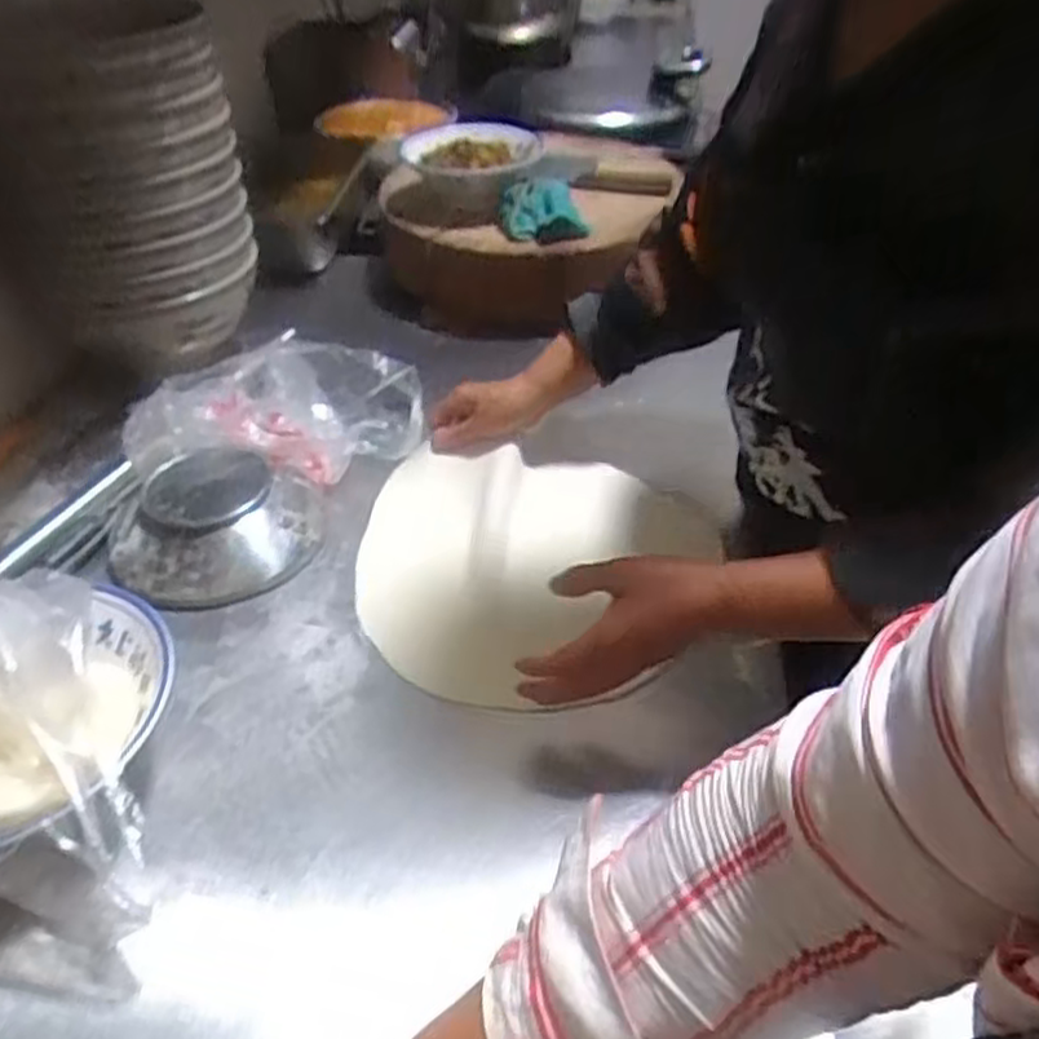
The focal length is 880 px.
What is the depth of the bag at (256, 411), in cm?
91.4
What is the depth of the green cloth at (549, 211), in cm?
108.9
